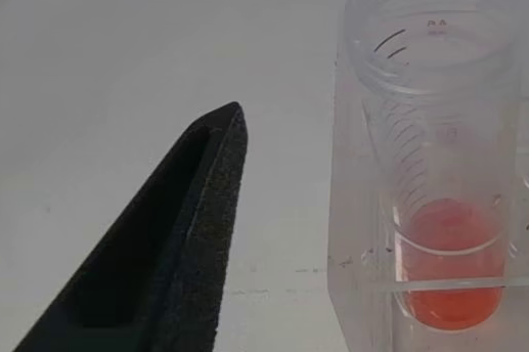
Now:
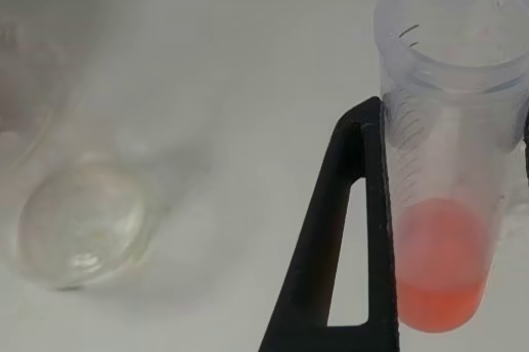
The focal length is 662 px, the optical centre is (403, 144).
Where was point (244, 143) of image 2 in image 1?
[35, 198]
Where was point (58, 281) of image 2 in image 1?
out of view
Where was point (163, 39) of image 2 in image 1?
[3, 33]
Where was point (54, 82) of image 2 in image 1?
out of view
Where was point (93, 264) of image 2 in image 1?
out of view
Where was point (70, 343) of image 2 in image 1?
out of view
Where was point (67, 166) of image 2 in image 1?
out of view
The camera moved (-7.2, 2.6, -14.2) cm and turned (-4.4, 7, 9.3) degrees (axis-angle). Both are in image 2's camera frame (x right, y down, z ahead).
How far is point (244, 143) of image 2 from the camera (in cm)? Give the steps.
In image 1: (35, 198)
Lens distortion: small
With the camera's turn undone = (35, 198) rotated by (4.4, -7, -9.3) degrees = (-65, 219)
Disparity in x = -65 - 244 = -309 px
Pixels from centre = -65 - 403 = -468 px
Depth = (focal length × move right - pixels from centre × move ahead) / disparity = (662 × (-7.2) - (-468) × (-14.2)) / (-309) = (-4766.4 - 6645.6) / (-309) = -11412 / (-309) = 36.9 cm
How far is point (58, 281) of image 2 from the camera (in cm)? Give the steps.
In image 1: out of view, so can't triangulate
Estimated depth ≈ 32.5 cm
